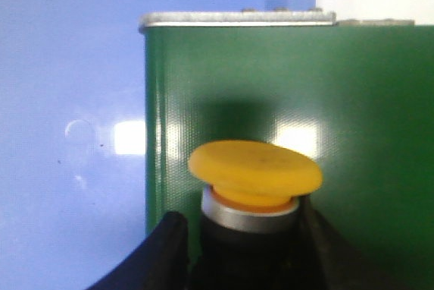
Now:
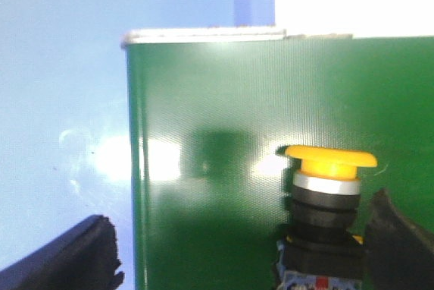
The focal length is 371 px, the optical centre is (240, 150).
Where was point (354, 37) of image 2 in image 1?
[415, 24]
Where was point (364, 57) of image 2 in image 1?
[424, 46]
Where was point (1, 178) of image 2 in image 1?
[0, 171]
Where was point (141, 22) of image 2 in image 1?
[159, 1]
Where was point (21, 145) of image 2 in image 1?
[23, 135]
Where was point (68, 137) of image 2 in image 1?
[75, 128]
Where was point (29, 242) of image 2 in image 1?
[30, 242]
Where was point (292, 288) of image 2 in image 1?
moved
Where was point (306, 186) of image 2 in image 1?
moved
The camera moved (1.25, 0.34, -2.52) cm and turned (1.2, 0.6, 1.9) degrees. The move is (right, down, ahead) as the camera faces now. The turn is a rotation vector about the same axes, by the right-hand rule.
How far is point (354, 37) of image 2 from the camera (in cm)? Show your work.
In image 1: (415, 24)
Lens distortion: small
Corrected for the turn = (415, 24) rotated by (-1.2, -0.6, -1.9) degrees = (405, 28)
Disparity in x = 405 - 354 = 51 px
Pixels from centre = 405 - 240 = 165 px
Depth = (focal length · move right - pixels from centre · move ahead) / disparity = (371 · 1.25 - 165 · (-2.52)) / 51 = (463.75 - (-415.8)) / 51 = 879.55 / 51 = 17.2 cm
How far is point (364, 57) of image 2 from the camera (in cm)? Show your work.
In image 1: (424, 46)
Lens distortion: small
Corrected for the turn = (424, 46) rotated by (-1.2, -0.6, -1.9) degrees = (415, 49)
Disparity in x = 415 - 364 = 51 px
Pixels from centre = 415 - 240 = 175 px
Depth = (focal length · move right - pixels from centre · move ahead) / disparity = (371 · 1.25 - 175 · (-2.52)) / 51 = (463.75 - (-441)) / 51 = 904.75 / 51 = 17.7 cm
